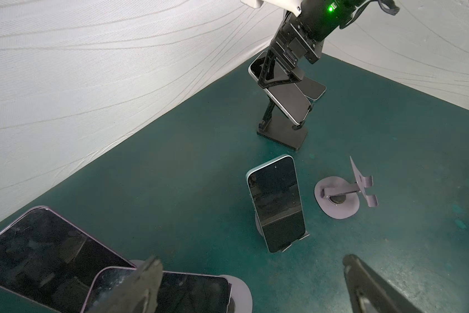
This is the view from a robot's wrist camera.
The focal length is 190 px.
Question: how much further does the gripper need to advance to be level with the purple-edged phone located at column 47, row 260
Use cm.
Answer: about 8.1 centimetres

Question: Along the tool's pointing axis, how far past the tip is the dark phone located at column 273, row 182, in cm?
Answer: about 15.3 centimetres

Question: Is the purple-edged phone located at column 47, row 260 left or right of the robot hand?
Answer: left

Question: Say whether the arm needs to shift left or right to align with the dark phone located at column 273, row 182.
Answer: right

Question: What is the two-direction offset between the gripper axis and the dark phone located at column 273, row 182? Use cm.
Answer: 3.2 centimetres right; 5.2 centimetres down

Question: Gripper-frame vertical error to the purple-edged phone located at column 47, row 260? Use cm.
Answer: 10.0 centimetres down

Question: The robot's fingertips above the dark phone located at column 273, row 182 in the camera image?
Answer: no

